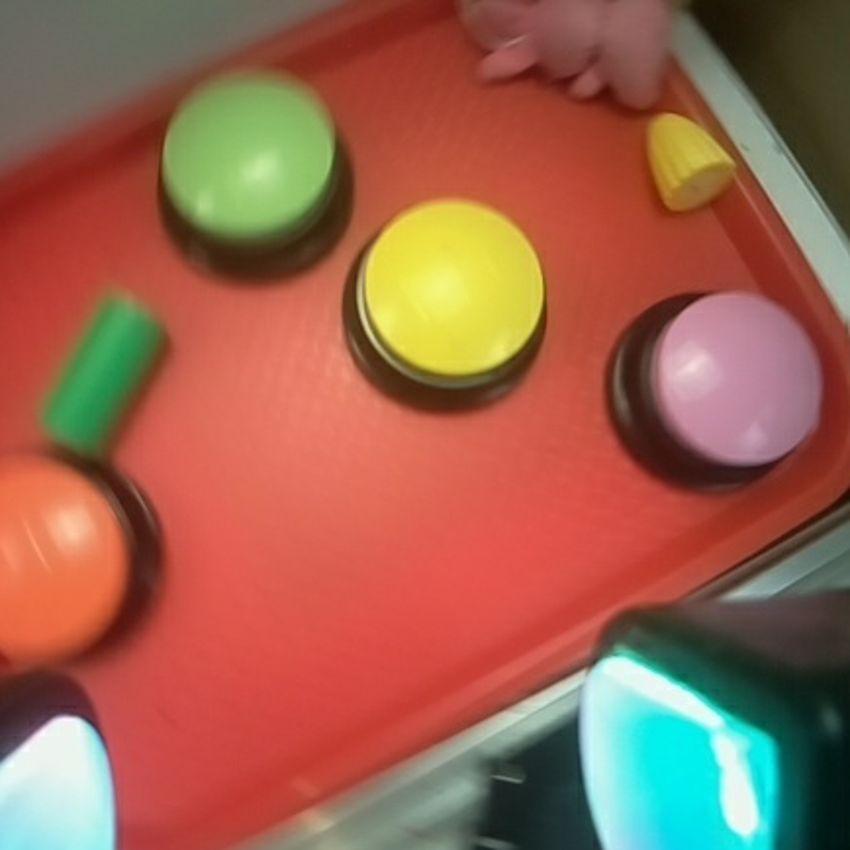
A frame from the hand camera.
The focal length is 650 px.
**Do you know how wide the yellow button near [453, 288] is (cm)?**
8.2

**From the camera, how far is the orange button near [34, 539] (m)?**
0.272

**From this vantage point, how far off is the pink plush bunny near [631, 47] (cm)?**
30.4

